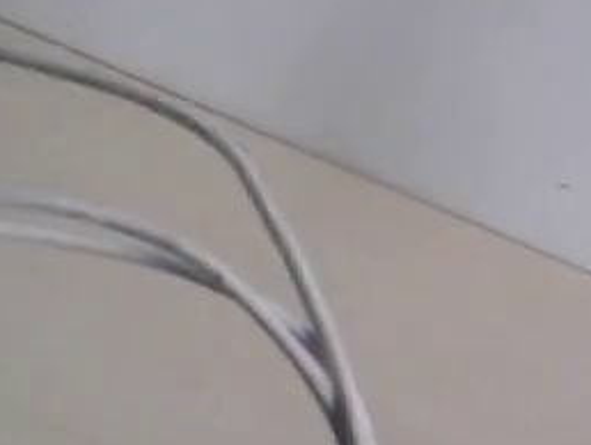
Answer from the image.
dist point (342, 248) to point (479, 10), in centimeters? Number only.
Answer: 13.4
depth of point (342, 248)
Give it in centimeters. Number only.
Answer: 55.2
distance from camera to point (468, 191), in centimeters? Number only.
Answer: 56.9
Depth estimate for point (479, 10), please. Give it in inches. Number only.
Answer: 19.5
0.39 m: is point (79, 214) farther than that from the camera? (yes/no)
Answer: yes
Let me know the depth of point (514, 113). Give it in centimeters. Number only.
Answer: 52.5
